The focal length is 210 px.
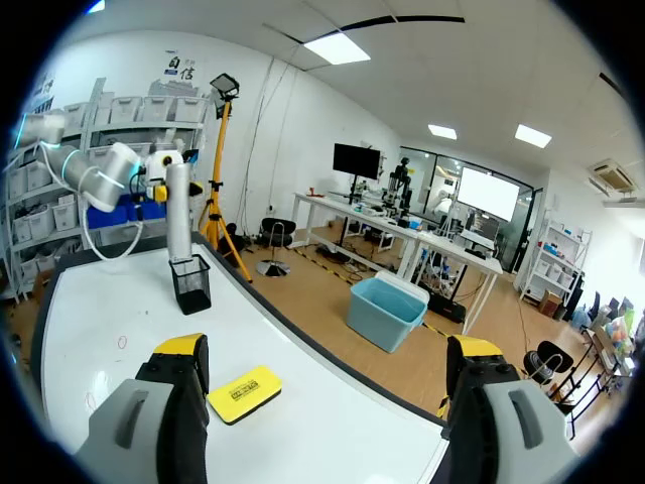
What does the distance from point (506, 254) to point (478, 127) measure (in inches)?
128.97

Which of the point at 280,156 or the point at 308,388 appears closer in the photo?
the point at 308,388

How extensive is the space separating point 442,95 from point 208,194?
3.534 metres

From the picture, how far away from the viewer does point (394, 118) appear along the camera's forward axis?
3.895 m

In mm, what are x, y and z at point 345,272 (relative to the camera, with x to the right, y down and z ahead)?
(203, 302, 2470)

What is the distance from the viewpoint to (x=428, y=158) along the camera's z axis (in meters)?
4.898

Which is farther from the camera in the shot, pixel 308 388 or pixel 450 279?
pixel 450 279

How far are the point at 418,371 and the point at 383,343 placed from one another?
1.129ft

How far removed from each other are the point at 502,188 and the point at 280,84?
2.958 meters

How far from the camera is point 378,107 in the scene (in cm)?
351.0

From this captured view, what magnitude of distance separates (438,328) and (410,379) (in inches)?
29.69

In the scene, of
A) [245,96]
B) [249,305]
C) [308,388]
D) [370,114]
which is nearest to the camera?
[308,388]

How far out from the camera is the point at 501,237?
4.068 meters

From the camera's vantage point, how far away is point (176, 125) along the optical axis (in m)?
1.246

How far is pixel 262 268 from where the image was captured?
215.8 cm

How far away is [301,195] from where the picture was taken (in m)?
2.493

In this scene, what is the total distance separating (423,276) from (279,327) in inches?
101.56

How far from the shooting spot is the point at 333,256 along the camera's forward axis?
2.841 meters

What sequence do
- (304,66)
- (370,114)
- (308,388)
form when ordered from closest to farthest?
(308,388) → (304,66) → (370,114)

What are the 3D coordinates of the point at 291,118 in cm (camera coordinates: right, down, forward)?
(-52.2, -185.8, 264.3)

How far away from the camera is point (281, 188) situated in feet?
9.806

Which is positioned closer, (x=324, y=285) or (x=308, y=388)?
(x=308, y=388)

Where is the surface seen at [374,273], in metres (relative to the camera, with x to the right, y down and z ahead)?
(0.577, 0.332, 2.581)
